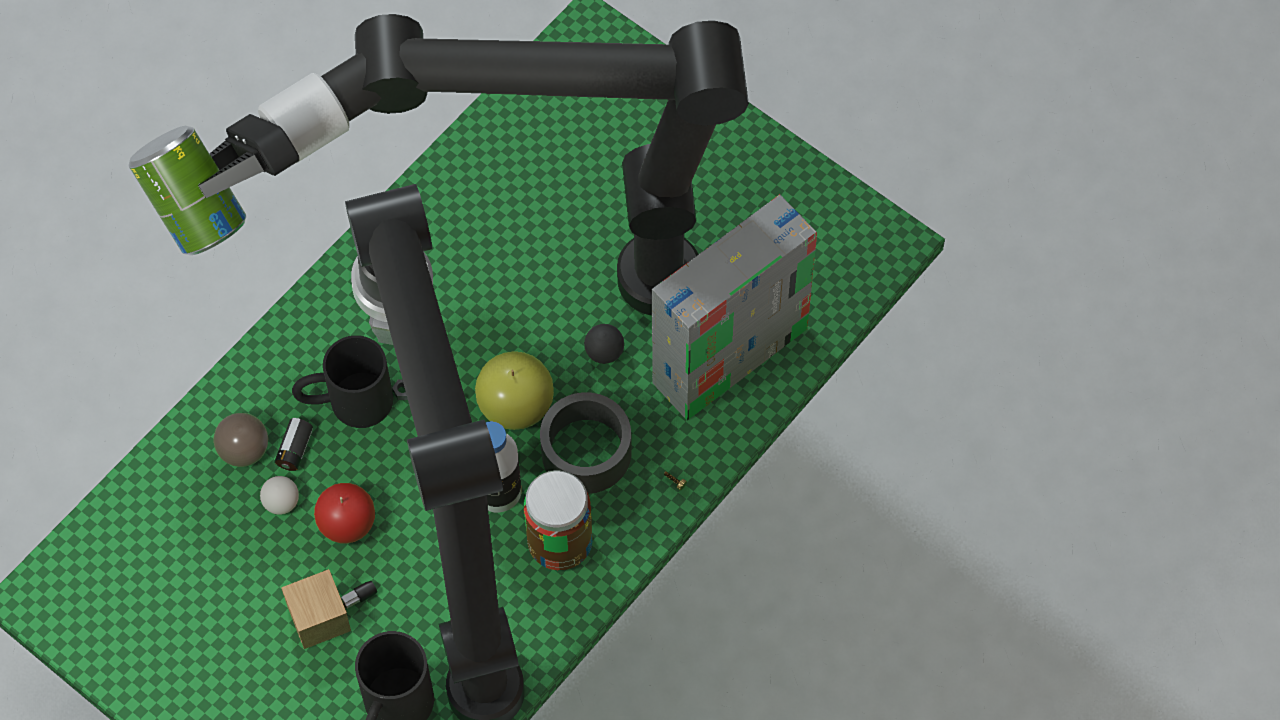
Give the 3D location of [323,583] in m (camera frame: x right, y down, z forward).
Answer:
(-0.321, 0.226, 2.976)

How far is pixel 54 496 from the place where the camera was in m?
3.85

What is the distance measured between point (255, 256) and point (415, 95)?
1.11 m

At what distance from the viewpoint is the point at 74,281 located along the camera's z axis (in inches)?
157.05

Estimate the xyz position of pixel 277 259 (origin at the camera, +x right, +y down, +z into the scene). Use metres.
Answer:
(-0.494, -0.137, 4.002)

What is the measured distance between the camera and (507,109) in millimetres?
3278

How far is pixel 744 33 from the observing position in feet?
13.63

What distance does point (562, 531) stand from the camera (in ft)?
9.67

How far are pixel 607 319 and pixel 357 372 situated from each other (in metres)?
0.27

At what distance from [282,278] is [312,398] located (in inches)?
36.23

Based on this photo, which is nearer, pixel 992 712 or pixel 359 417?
pixel 359 417

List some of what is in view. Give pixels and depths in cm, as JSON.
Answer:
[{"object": "mug", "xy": [352, 382], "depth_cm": 312.7}, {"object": "block", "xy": [316, 609], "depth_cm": 296.4}]

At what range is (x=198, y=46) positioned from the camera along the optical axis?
4151 millimetres

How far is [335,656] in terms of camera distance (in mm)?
2996

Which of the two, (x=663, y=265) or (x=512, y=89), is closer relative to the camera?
(x=512, y=89)

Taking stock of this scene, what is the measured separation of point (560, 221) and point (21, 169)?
1152mm

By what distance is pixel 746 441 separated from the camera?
3099 millimetres

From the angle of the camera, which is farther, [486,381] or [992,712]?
[992,712]
